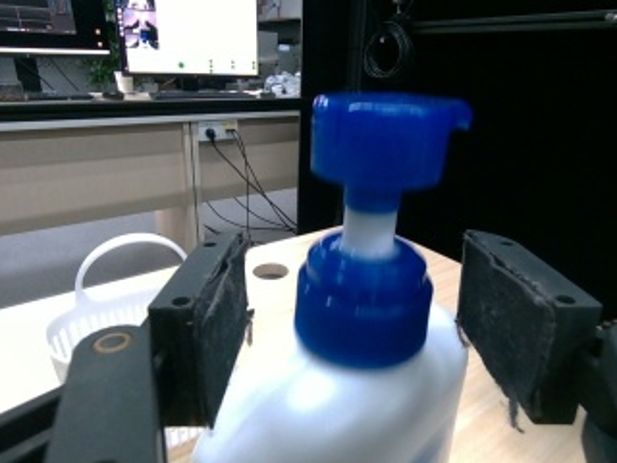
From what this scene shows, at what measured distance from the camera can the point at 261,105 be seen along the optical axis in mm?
1304

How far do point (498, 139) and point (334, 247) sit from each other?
48.44 inches

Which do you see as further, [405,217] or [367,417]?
[405,217]

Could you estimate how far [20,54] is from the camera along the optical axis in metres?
1.620

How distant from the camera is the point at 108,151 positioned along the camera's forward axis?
1548mm

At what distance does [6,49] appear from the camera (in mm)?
1580

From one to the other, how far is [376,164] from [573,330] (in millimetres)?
48

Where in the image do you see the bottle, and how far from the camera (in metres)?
(338, 406), 0.107 metres

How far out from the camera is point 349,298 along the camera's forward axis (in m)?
0.106

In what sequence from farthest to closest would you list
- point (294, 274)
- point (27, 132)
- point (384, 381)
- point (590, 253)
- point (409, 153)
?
point (27, 132), point (590, 253), point (294, 274), point (384, 381), point (409, 153)

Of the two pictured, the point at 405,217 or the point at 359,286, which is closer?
the point at 359,286

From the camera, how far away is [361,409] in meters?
0.107

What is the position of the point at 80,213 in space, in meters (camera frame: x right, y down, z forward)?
(-0.844, -0.068, 1.570)

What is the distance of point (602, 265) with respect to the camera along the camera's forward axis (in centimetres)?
103.3

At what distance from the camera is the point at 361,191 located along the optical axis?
101 mm

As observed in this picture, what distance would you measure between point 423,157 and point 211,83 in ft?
7.224

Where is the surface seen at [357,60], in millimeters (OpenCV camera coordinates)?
(168, -581, 1416)

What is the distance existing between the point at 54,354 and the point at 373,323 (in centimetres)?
26.6
